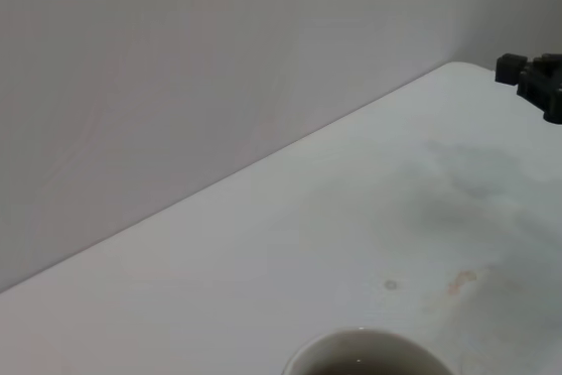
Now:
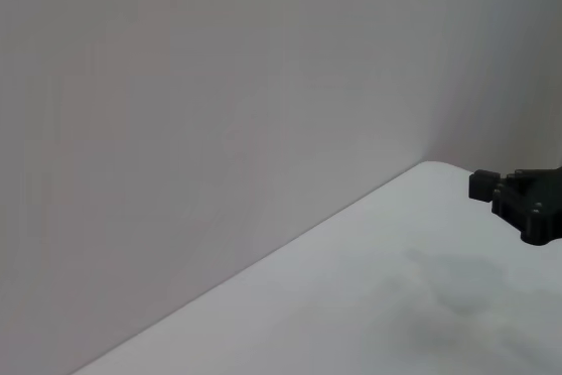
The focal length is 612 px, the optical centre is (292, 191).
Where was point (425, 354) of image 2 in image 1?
[442, 230]
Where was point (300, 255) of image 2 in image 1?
[325, 142]
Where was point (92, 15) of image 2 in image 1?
out of view
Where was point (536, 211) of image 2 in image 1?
[560, 90]
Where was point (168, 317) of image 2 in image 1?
[201, 189]
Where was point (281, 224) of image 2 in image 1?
[308, 110]
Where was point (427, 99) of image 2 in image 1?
out of view
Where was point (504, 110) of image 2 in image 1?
[534, 13]
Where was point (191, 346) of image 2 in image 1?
[223, 214]
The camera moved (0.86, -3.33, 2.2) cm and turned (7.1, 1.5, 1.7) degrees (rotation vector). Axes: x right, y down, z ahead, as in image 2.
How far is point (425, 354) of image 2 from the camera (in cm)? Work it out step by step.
Match in image 1: (442, 230)
Lens distortion: small
Corrected for the turn = (442, 230) rotated by (-7.1, -1.5, -1.7) degrees = (429, 302)
Shift in y = 302 − 354 = -52 px
Pixels from centre = 302 − 191 = 111 px
Depth = (focal length × move down − pixels from centre × move ahead) / shift = (612 × (-3.33) − 111 × 2.2) / (-52) = (-2037.96 − 244.2) / (-52) = -2282.16 / (-52) = 43.9 cm
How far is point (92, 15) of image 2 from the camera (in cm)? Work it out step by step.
Match in image 1: out of view, so can't triangulate
Depth by eye ≈ 32.2 cm
